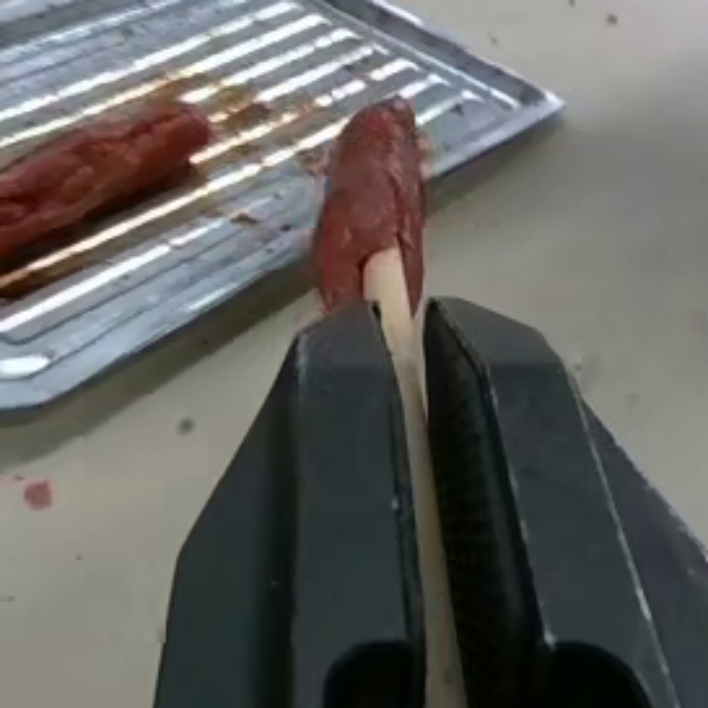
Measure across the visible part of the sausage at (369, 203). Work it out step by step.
Actual size ~ 1.4 cm
Edges: (321, 202), (425, 205)
Size in the image = sqrt((425 - 321)**2 + (205 - 202)**2) = 104 px
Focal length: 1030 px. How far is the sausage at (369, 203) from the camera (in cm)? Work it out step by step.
Depth = focal length * actual size / size in the image = 1030 * 1.4 / 104 = 13.9 cm
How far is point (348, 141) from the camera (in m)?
0.159
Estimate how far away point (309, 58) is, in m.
0.332
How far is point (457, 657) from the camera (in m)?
0.069
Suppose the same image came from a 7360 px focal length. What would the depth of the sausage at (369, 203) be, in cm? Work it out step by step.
Depth = focal length * actual size / size in the image = 7360 * 1.4 / 104 = 99.1 cm
